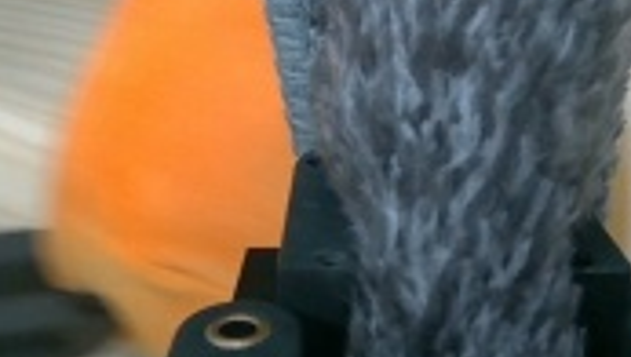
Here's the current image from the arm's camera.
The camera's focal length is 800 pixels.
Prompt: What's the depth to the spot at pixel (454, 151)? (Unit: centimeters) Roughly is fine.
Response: About 7 centimeters.

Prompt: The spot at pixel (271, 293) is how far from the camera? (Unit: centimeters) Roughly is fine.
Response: About 9 centimeters.

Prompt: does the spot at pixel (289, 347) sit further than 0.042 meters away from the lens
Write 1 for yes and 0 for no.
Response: 1

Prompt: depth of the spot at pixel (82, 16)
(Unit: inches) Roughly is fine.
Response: About 13 inches.

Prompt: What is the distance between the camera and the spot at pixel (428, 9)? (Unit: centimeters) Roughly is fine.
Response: About 7 centimeters.

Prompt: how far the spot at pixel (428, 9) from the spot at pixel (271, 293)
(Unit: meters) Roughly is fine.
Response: About 0.03 meters.

